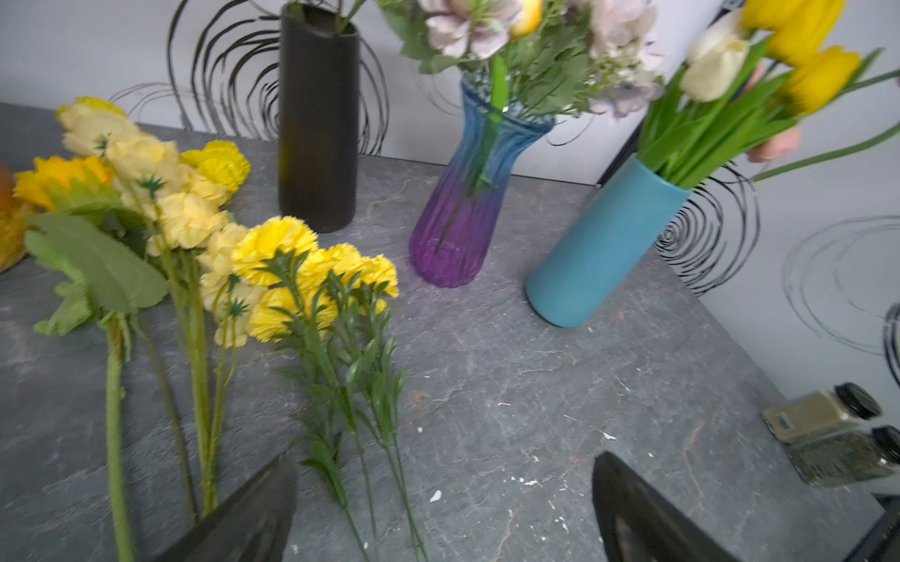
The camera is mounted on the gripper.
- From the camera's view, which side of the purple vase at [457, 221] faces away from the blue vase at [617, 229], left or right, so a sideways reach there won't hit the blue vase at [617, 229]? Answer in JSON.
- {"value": "left"}
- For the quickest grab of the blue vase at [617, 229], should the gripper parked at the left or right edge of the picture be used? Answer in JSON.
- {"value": "right"}
